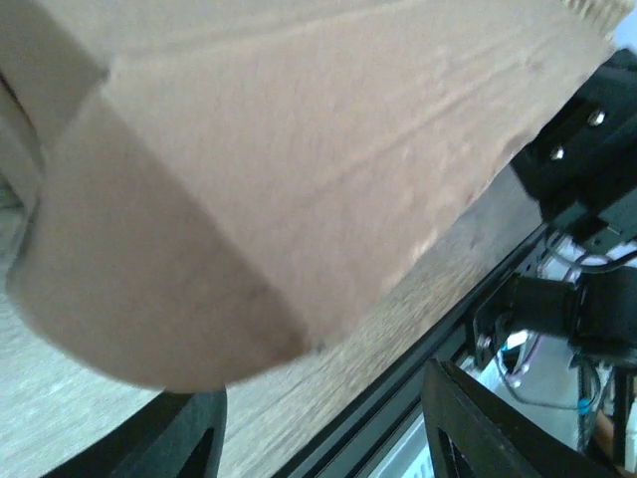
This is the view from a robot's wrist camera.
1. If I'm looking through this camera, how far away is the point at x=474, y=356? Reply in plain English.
In this image, the depth of the point at x=474, y=356 is roughly 39.4 centimeters.
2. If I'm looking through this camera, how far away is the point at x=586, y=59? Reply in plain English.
In this image, the depth of the point at x=586, y=59 is roughly 14.0 centimeters.
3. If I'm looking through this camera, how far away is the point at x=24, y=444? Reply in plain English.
In this image, the depth of the point at x=24, y=444 is roughly 14.2 centimeters.
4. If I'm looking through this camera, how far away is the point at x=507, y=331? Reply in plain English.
In this image, the depth of the point at x=507, y=331 is roughly 43.3 centimeters.
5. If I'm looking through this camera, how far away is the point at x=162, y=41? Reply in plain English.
In this image, the depth of the point at x=162, y=41 is roughly 6.7 centimeters.
